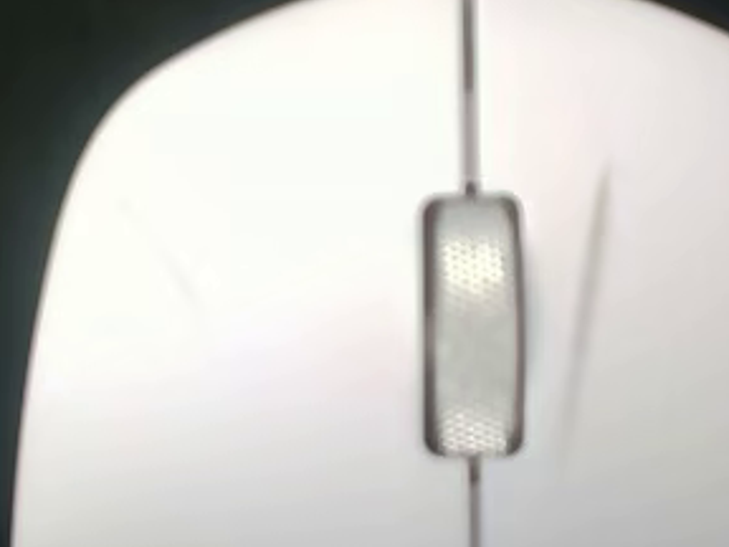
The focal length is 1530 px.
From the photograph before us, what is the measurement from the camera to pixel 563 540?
0.10 metres

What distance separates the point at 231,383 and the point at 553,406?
0.066ft

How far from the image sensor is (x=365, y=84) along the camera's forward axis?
99 mm

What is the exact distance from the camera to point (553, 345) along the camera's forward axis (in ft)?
0.32

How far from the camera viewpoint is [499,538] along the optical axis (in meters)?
0.10

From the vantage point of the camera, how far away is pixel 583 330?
0.316 ft

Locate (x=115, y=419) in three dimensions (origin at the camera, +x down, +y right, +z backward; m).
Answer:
(0.009, -0.016, -0.097)

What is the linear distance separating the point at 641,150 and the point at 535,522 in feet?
0.08

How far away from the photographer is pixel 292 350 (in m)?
0.10

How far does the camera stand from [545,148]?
0.321 ft

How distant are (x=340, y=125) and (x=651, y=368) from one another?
0.083 feet

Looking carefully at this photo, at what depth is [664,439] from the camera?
97 millimetres

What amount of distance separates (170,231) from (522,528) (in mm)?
29

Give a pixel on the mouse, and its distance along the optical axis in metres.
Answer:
[469,424], 0.095 metres

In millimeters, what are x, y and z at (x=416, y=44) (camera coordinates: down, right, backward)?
(-15, 3, -100)
